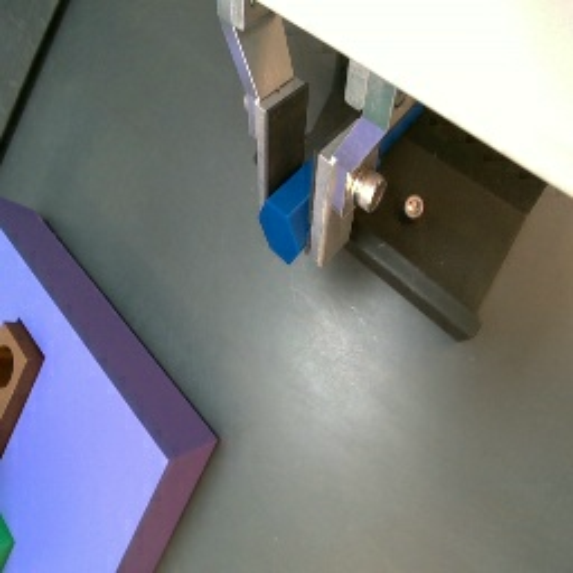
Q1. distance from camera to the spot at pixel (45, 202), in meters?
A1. 0.307 meters

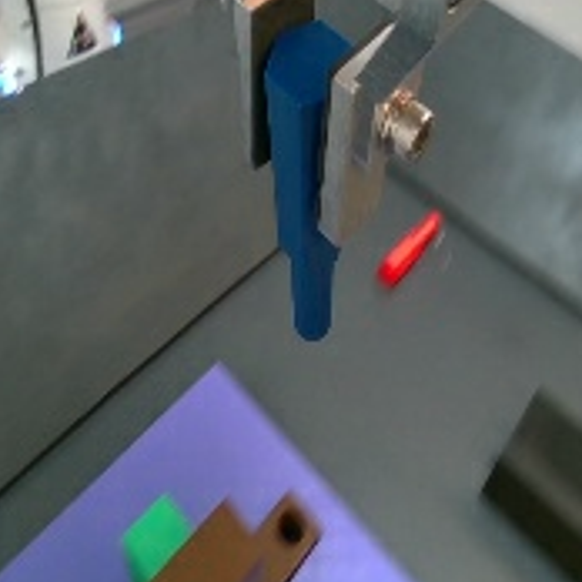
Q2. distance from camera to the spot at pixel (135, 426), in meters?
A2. 0.451 meters

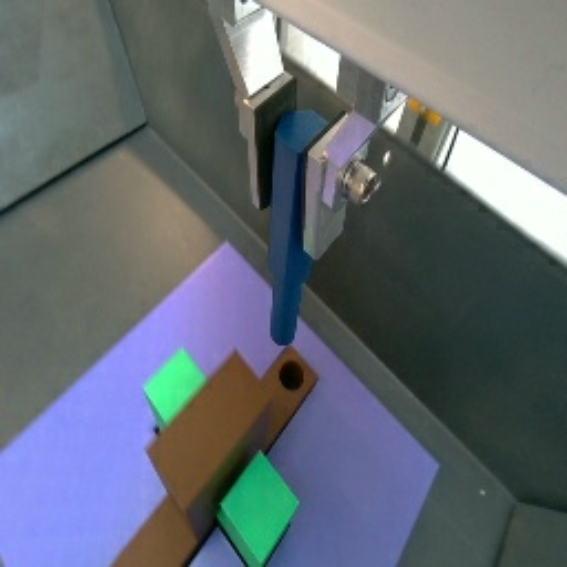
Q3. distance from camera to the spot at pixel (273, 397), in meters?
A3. 0.258 meters

